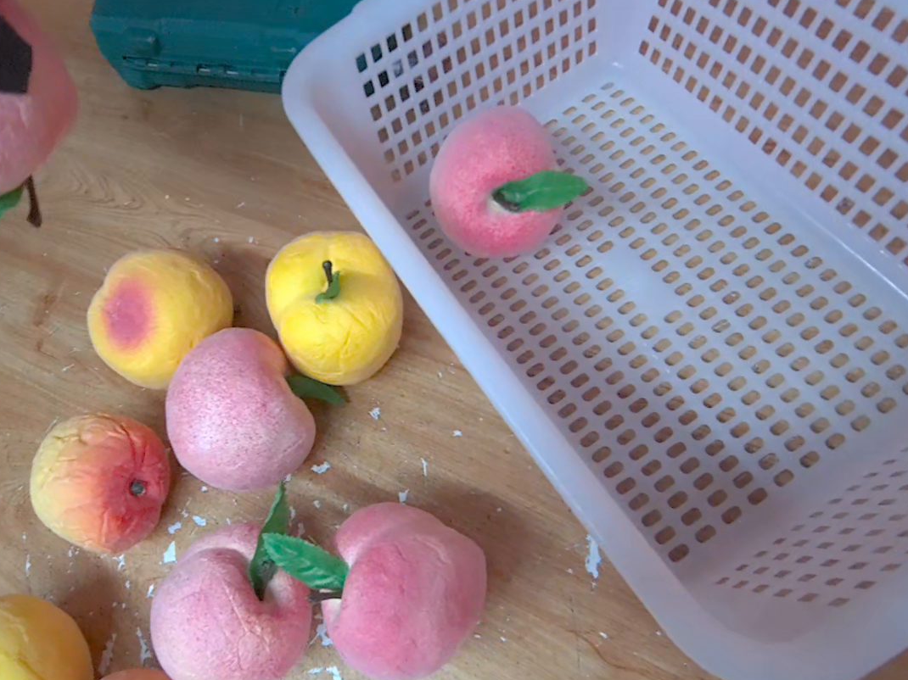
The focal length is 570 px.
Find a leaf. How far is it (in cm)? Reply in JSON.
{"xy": [550, 190], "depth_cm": 28.8}
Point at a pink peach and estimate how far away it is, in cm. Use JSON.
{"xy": [227, 642], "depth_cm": 24.3}
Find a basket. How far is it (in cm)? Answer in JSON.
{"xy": [838, 356], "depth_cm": 29.8}
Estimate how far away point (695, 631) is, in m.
0.180
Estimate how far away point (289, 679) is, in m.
0.299
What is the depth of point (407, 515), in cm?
26.1
